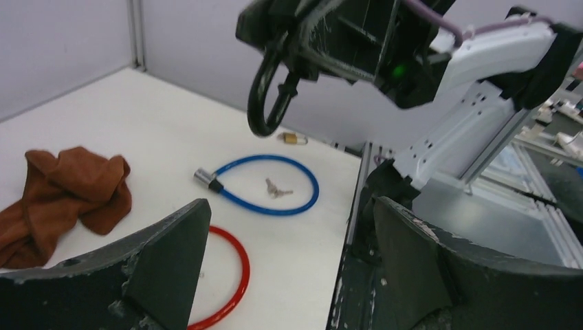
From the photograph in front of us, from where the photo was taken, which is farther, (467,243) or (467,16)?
(467,16)

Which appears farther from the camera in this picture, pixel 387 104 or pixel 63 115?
pixel 387 104

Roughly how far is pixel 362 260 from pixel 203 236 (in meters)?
0.461

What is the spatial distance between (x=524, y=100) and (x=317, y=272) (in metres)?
0.414

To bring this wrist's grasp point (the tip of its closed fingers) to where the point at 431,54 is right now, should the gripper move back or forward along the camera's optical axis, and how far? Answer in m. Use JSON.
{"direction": "forward", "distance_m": 0.166}

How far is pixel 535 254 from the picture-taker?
0.681m

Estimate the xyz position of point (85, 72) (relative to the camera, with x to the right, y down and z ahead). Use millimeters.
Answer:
(-535, -238, 748)

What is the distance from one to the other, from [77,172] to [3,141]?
0.822 feet

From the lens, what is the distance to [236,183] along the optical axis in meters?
0.608

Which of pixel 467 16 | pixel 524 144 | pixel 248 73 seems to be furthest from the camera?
pixel 524 144

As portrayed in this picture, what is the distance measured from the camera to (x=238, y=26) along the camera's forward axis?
0.476 feet

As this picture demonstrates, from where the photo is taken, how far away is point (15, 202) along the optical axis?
436 millimetres

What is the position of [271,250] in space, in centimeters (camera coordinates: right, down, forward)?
(-4.3, 14.6, 51.3)

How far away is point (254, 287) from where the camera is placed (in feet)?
1.500

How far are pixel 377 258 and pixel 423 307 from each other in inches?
19.07

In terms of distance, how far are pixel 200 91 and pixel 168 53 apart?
0.134 m

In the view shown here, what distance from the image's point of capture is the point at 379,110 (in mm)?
788

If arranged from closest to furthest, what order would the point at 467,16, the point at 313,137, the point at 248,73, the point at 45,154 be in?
the point at 45,154 < the point at 467,16 < the point at 248,73 < the point at 313,137

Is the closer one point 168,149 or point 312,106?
point 168,149

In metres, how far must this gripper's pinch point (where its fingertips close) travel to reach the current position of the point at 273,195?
0.465

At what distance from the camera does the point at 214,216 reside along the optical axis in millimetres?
535

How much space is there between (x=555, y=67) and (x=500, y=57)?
0.094 m

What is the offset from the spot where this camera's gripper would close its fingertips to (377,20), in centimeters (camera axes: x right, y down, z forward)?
(5.2, -10.7, 3.1)

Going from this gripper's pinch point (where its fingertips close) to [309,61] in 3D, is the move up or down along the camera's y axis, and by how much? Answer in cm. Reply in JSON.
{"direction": "up", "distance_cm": 7.3}

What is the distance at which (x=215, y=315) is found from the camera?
406mm

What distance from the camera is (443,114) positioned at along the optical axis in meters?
0.746

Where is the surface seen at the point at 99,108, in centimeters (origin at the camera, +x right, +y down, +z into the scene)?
(-45.0, -13.1, 67.3)
